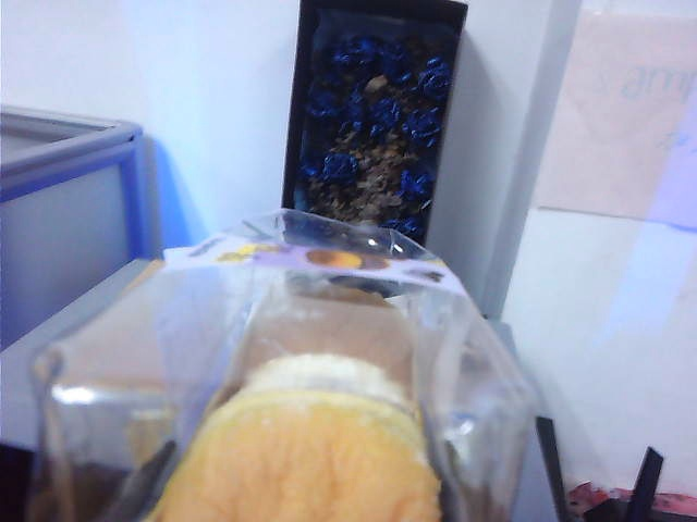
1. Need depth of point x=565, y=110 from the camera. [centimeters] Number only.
54.4
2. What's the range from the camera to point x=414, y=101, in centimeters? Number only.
67.4
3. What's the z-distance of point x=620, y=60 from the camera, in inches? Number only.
20.3
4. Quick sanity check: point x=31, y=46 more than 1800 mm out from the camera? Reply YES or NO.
NO
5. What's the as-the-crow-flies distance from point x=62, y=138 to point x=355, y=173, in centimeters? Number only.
52.3
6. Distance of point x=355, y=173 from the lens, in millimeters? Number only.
707
